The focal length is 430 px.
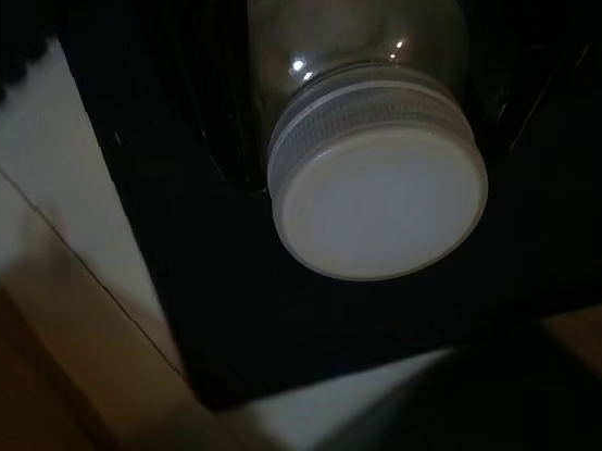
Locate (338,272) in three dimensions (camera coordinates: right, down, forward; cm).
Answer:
(0.7, 0.9, 7.9)

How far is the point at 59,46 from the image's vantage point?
61.1cm

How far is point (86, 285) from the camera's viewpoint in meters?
0.65

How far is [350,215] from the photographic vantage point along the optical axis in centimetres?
7.0

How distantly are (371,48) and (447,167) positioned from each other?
2.3cm

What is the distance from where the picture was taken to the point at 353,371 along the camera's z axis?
0.61 meters

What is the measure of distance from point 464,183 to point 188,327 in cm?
61.9

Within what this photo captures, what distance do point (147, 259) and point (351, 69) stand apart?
60.6cm

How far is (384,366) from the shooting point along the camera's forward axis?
61.1cm

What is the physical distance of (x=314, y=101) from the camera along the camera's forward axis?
0.07 m

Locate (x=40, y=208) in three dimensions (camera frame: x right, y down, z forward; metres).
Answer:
(-0.380, -0.025, 0.638)

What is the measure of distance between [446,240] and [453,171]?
0.049 ft

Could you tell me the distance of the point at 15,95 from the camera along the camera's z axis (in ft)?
2.05

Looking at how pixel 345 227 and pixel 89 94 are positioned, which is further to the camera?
pixel 89 94

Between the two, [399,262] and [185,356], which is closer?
[399,262]

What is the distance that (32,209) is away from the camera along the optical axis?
2.096ft

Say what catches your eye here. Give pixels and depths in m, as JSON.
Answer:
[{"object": "jar", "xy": [358, 70], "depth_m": 0.070}, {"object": "white lid", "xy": [385, 205], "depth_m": 0.069}]
